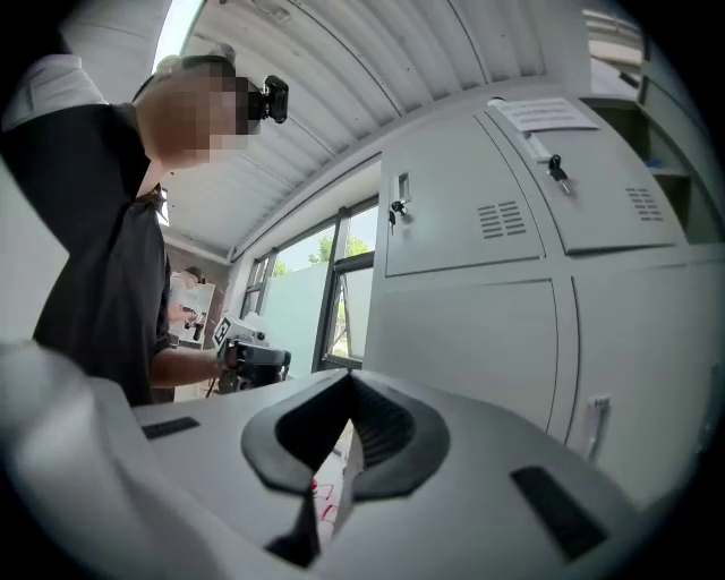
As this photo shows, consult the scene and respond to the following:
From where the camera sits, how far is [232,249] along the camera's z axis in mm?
3390

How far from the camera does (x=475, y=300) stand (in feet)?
0.689

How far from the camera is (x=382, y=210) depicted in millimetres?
378

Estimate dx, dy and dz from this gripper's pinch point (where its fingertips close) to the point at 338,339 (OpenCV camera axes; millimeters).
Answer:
(-140, 371, 1363)

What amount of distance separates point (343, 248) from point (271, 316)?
4.840ft

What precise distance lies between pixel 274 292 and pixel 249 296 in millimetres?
1121

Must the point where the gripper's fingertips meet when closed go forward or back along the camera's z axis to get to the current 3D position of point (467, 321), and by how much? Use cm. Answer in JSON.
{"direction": "forward", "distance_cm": 10.3}

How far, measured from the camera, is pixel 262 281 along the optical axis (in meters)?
2.764

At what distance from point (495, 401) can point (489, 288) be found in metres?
0.148

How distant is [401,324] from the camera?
0.272m

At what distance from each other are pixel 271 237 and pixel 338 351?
2.064 meters

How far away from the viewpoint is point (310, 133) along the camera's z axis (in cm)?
120.4

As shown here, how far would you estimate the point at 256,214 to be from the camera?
235.8 centimetres

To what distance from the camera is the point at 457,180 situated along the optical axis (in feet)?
0.883

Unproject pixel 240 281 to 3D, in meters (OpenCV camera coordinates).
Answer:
(-2.270, -0.187, 3.064)

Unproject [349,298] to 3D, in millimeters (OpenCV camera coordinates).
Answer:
(-48, 67, 1503)

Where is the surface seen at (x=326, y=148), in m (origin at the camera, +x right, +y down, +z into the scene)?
(-0.269, -1.363, 1.368)

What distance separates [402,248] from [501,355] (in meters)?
0.233

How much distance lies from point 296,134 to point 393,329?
1.860 meters

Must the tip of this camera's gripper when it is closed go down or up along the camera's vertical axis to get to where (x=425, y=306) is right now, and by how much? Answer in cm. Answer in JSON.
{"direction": "up", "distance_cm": 2.9}

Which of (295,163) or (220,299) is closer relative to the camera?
(295,163)

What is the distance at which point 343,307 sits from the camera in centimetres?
151.6

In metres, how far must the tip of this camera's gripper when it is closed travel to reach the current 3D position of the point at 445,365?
0.176

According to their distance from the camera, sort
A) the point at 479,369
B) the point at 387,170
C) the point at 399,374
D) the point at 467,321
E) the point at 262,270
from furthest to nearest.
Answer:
the point at 262,270, the point at 387,170, the point at 399,374, the point at 467,321, the point at 479,369

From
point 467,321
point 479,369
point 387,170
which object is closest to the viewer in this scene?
point 479,369

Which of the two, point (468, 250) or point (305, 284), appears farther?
point (305, 284)
